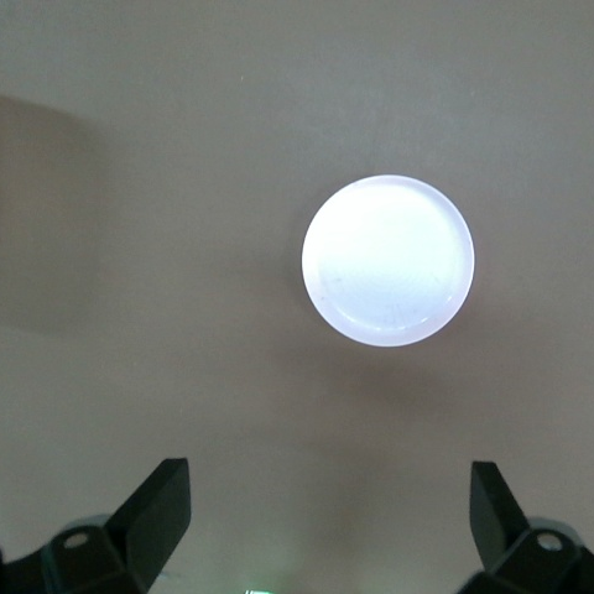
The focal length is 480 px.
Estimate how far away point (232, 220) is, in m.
0.53
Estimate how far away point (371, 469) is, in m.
0.59
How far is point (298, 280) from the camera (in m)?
0.54
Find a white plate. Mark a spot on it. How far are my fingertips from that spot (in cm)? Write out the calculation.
Where the fingertips would meet: pixel (335, 473), depth ~ 16.4 cm
White plate: pixel (386, 261), depth ~ 52.8 cm
Forward = object depth - fingertip depth = 52.8 - 16.4 = 36.4 cm
Right of the fingertips ~ 3.3 cm
Down from the fingertips ~ -10.1 cm
Total distance = sqrt(forward**2 + right**2 + down**2) = sqrt(36.4**2 + 3.3**2 + (-10.1)**2) = 37.9 cm
